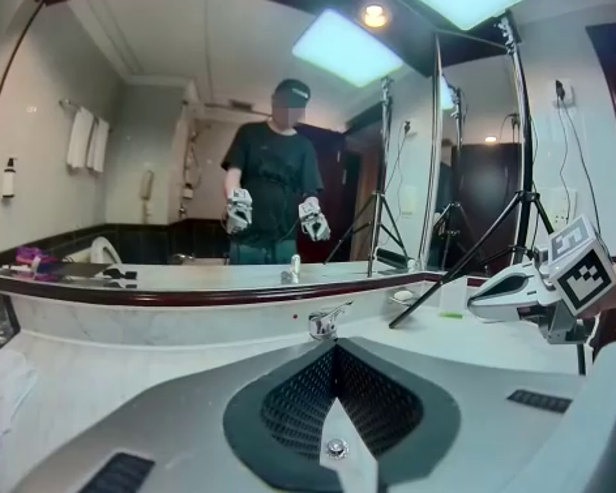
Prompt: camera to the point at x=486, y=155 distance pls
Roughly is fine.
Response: 63 cm

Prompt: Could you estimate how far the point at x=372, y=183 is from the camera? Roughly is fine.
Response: 203 cm

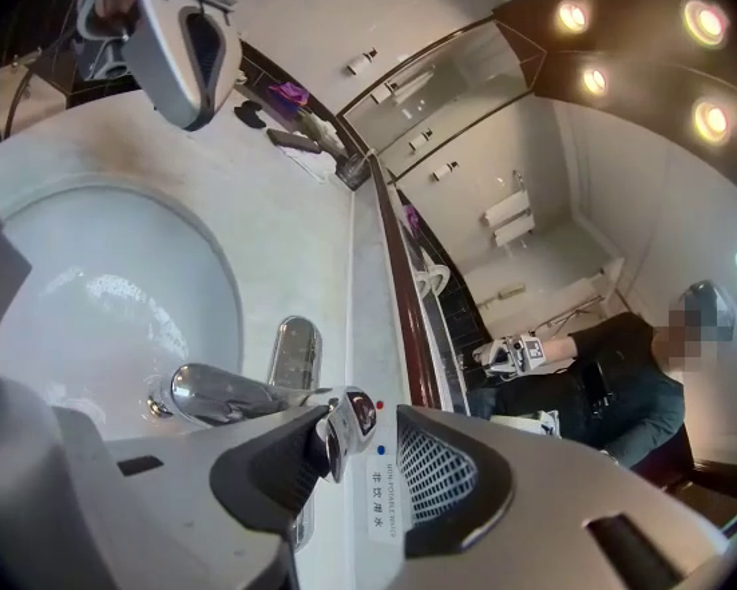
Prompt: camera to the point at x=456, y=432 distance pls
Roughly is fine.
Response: 7 cm

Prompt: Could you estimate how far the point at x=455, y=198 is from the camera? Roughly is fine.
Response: 123 cm

